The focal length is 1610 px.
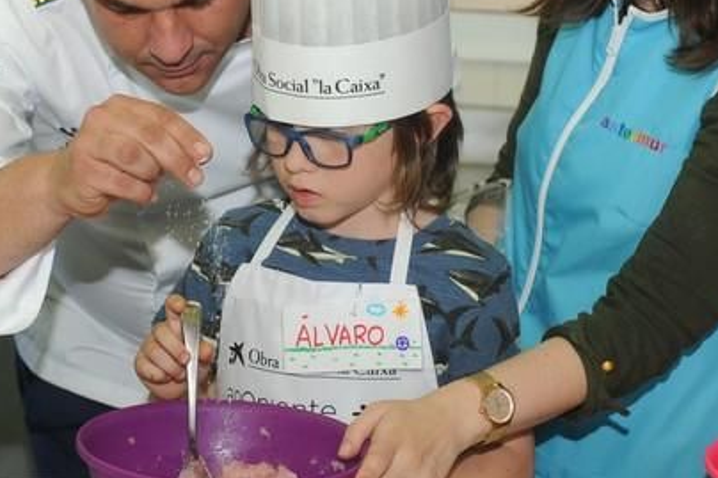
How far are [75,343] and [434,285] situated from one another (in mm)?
607

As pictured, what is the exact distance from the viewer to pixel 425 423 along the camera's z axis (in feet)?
4.93

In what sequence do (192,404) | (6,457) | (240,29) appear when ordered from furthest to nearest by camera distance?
(6,457) → (240,29) → (192,404)

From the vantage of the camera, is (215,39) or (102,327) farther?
(102,327)

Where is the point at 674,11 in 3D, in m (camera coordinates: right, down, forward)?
(0.34, -0.25, 1.76)

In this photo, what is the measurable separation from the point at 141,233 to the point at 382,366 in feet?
1.57

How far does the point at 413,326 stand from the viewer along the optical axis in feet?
5.68

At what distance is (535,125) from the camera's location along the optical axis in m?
1.93

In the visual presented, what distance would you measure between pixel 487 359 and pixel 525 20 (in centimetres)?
177

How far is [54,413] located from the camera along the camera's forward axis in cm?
216

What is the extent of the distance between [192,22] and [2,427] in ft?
4.93

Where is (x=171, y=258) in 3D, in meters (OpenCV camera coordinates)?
(-0.24, 0.03, 2.07)

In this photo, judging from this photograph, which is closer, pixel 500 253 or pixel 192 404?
pixel 192 404

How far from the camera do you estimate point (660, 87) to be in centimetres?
179

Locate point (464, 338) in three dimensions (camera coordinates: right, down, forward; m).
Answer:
(0.11, 0.11, 1.74)

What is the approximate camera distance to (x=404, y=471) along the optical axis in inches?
57.6

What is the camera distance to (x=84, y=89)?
1.98m

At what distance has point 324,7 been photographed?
1.62 metres

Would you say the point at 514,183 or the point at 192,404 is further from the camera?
the point at 514,183

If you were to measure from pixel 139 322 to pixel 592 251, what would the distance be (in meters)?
0.63

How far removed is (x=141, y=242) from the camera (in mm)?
2075

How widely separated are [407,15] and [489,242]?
0.40m

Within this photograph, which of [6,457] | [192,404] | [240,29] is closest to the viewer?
[192,404]
